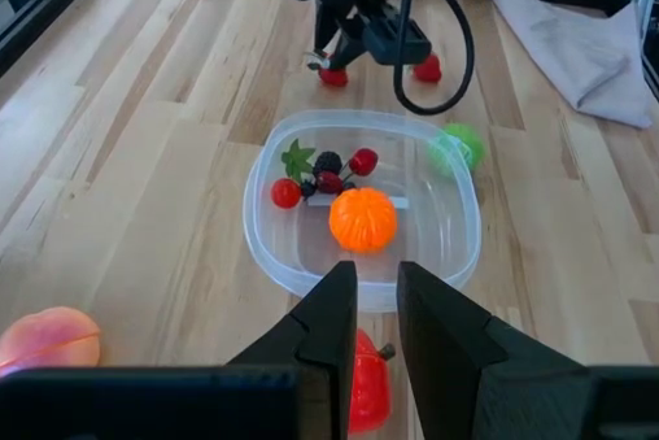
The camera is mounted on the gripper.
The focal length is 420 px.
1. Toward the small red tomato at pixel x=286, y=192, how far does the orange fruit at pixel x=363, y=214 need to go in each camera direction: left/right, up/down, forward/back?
Left 6.2 cm, then up 1.8 cm, then forward 2.9 cm.
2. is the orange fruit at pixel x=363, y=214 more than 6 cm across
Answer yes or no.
No.
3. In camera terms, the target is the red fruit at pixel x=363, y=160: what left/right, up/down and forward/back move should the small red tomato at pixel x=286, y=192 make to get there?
Right 6.4 cm, then up 2.8 cm, then forward 1.3 cm.
